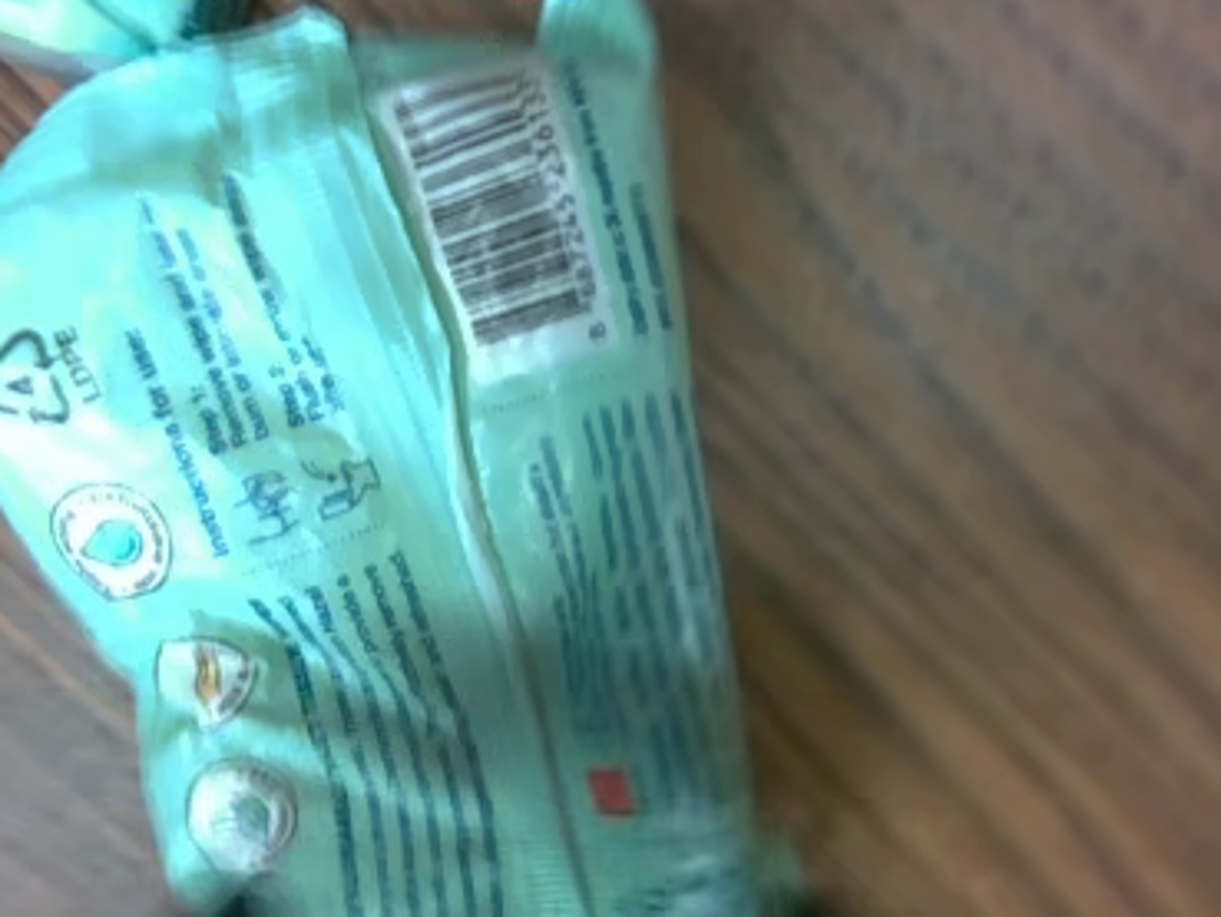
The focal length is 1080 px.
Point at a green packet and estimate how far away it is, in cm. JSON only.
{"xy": [289, 309], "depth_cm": 8.4}
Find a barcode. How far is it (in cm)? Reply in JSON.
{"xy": [481, 144], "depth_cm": 8.4}
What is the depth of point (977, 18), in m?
0.114
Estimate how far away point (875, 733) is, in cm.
13.7
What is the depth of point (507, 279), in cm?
8.5
